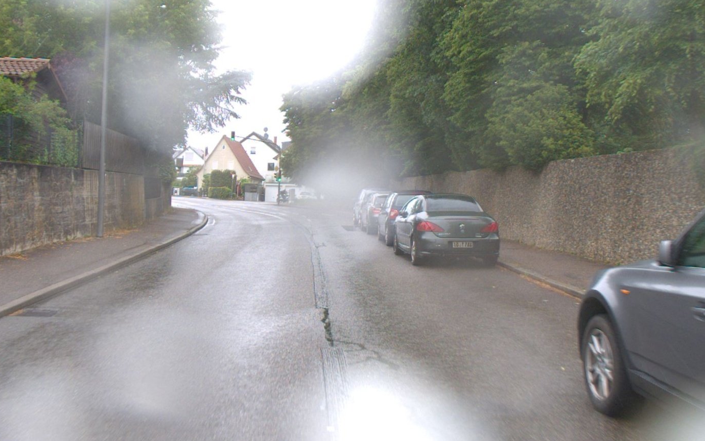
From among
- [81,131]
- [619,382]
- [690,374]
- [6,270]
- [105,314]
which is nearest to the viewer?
[690,374]

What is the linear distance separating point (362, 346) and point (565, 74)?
1687cm

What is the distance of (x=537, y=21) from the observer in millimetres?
23464

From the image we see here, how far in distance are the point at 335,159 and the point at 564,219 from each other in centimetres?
5292

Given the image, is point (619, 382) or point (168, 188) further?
point (168, 188)

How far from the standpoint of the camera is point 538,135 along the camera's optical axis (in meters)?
21.6

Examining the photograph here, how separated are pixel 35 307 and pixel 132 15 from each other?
52.8ft

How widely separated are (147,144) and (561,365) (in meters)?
25.2

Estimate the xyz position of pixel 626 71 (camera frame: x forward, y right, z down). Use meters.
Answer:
(15.13, 5.00, -2.59)

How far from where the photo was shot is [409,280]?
45.9 ft

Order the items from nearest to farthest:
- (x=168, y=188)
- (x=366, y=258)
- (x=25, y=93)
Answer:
(x=25, y=93) → (x=366, y=258) → (x=168, y=188)

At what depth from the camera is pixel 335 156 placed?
72.6 m

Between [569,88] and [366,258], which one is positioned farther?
[569,88]

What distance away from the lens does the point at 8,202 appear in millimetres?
15675

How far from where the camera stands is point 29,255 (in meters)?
16.4

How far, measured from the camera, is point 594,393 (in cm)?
637

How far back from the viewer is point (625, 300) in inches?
216

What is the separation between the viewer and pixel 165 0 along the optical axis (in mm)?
26899

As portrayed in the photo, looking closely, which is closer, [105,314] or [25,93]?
[105,314]

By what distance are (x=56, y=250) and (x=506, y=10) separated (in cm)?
1430

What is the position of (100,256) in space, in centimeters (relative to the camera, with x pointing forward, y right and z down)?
(1694, -520, 70)

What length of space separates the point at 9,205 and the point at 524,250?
1166 centimetres

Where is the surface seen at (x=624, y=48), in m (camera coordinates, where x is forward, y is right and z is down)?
(15.57, 5.12, -3.09)
